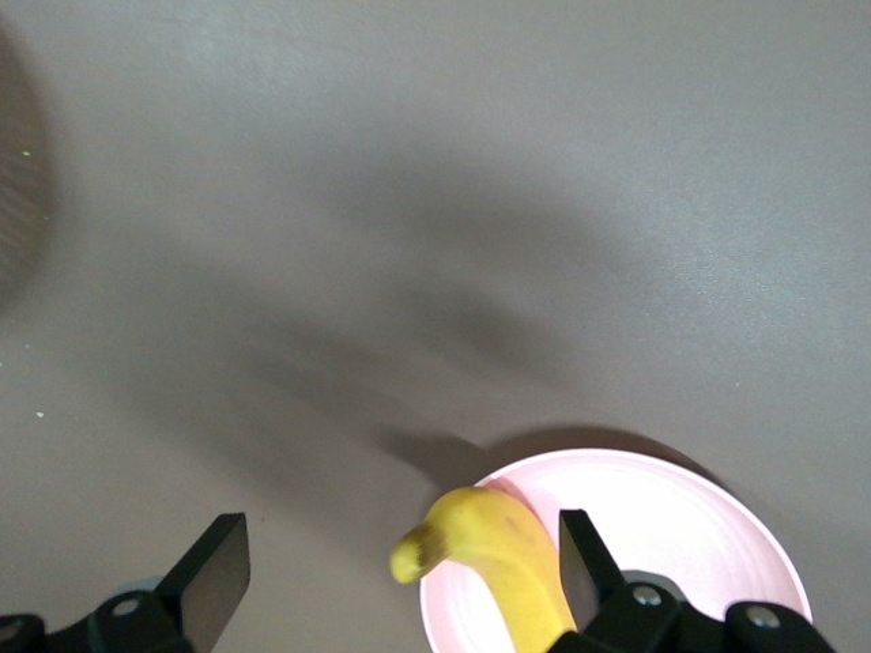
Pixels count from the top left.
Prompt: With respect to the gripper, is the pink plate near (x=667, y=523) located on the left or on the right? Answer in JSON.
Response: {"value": "right"}

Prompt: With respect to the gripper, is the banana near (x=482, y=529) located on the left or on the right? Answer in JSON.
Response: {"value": "right"}

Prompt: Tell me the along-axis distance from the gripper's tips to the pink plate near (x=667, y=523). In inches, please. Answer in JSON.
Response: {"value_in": 3.8}

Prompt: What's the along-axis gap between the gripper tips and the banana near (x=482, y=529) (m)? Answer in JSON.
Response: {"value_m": 0.071}

